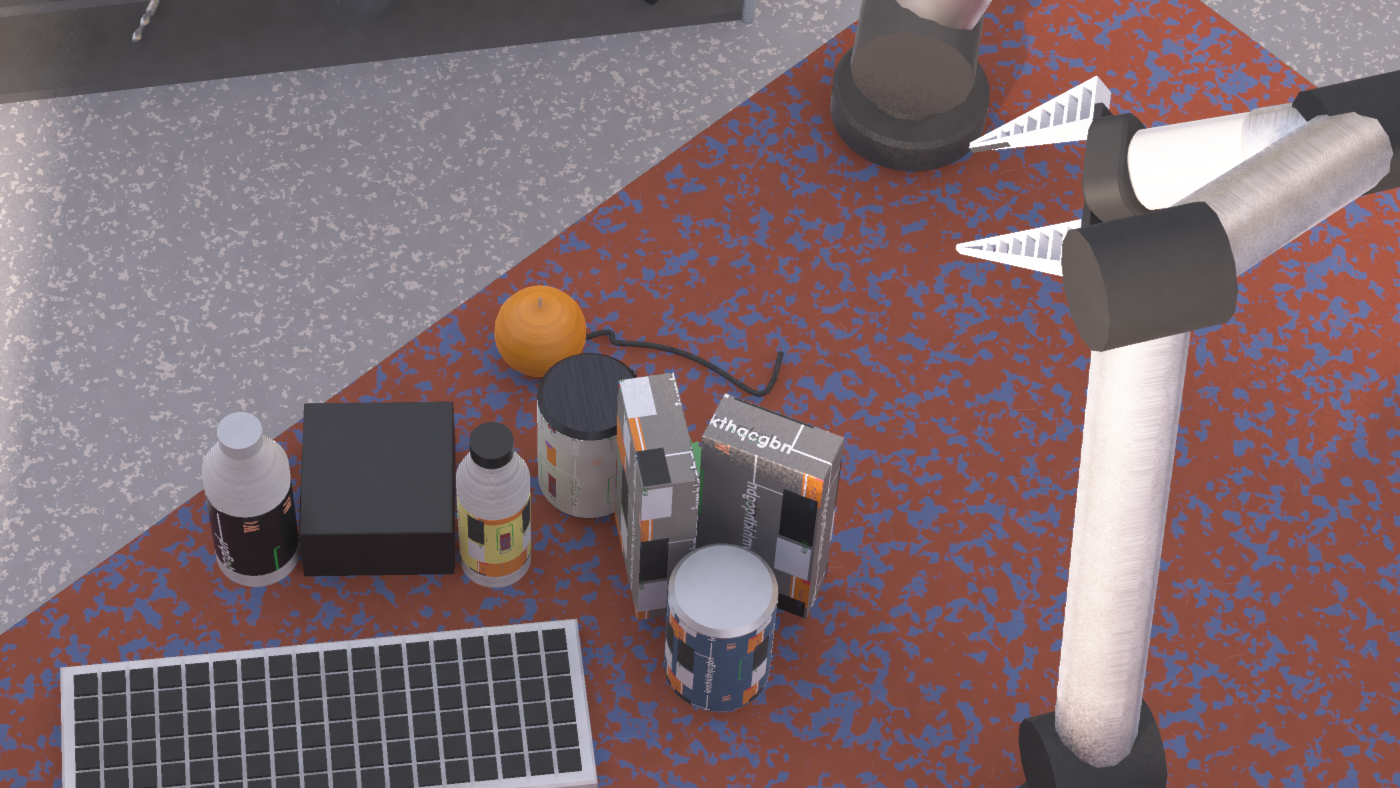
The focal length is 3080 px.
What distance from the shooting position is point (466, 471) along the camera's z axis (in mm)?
2100

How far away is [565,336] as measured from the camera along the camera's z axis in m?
2.25

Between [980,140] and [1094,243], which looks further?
[980,140]

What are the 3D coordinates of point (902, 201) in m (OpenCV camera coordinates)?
(0.158, -0.150, 2.402)

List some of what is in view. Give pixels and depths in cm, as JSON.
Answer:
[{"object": "box", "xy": [654, 487], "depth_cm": 203.9}, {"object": "keyboard", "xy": [339, 715], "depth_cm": 210.8}]

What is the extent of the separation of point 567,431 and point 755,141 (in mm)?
393

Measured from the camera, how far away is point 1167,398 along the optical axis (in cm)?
171.7

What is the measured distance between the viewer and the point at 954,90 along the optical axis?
2343mm

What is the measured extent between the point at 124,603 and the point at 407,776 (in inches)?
9.89

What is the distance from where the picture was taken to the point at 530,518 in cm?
216.0

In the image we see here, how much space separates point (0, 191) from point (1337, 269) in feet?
5.01

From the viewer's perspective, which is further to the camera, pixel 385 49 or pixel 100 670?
pixel 385 49

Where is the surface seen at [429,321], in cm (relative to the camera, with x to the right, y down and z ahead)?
(-28.0, -7.5, 319.5)

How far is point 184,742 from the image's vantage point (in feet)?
6.87

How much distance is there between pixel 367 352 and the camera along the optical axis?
316.9 centimetres

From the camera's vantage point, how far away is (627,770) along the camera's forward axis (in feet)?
6.92

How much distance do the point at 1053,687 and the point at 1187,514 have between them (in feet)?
0.59

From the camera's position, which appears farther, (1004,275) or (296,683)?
(1004,275)
